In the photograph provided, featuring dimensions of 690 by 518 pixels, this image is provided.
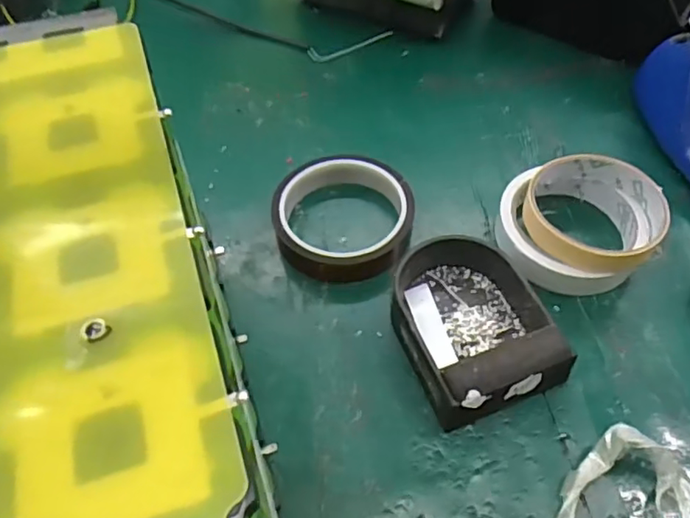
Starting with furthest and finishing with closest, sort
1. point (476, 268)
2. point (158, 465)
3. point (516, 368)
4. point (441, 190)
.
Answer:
point (441, 190) > point (476, 268) > point (516, 368) > point (158, 465)

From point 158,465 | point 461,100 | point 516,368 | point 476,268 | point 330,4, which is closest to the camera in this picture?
point 158,465

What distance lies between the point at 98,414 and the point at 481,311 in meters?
0.229

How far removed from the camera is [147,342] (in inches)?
7.53

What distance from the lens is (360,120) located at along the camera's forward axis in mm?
462

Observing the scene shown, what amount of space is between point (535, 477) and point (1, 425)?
239mm

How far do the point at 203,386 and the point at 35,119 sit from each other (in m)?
0.152

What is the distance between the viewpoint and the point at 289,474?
0.998 feet

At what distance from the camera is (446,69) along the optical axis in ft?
1.595

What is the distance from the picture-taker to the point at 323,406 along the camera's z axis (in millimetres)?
324

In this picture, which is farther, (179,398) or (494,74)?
(494,74)

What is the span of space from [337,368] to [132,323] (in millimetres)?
161

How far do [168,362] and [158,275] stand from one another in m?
0.035

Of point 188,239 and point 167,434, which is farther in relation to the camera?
point 188,239

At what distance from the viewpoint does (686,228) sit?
1.272 feet

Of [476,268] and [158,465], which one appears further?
[476,268]

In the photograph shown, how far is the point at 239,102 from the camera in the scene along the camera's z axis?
0.474 meters

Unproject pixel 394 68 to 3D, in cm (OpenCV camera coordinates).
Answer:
(4.2, -16.1, 49.5)

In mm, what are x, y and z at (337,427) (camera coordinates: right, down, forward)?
(-4, 91, 317)

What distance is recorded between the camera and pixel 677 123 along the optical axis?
1.334 feet

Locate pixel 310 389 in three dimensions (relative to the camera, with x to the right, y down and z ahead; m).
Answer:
(-0.019, 0.073, 0.330)

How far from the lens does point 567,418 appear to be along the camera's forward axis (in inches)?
12.39

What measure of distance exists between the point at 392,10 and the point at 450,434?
36.3 cm
